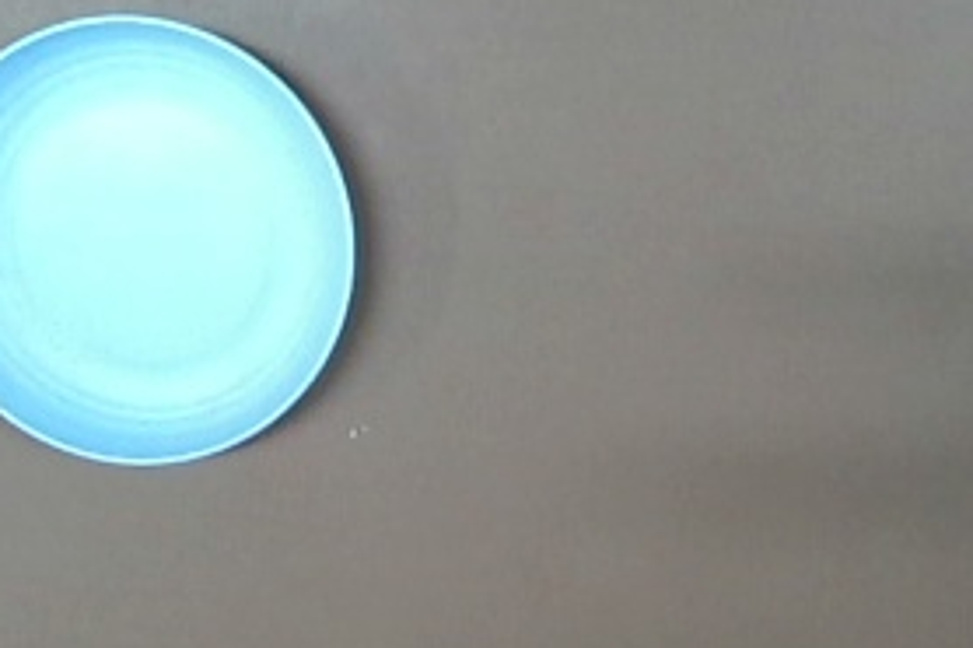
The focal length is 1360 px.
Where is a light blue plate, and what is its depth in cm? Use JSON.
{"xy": [127, 229], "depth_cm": 61.6}
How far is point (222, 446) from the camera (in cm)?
61.5
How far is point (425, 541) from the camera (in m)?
0.65
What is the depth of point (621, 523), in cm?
64.4
